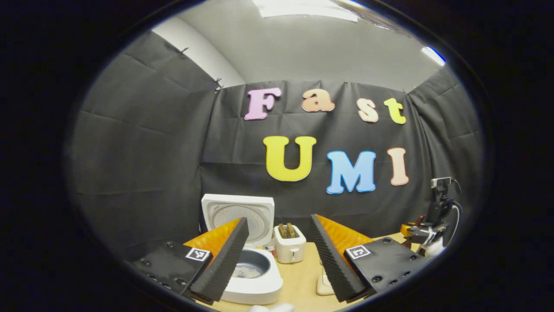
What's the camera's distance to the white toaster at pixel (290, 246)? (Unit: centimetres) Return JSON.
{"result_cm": 49.0}

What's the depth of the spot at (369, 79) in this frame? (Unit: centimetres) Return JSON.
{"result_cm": 193.4}

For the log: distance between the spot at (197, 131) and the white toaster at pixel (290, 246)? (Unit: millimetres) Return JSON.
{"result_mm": 1119}

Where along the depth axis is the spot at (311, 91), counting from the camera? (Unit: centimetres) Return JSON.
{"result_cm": 104.0}

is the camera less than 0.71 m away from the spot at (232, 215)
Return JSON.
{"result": true}

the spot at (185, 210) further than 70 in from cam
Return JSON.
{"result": false}

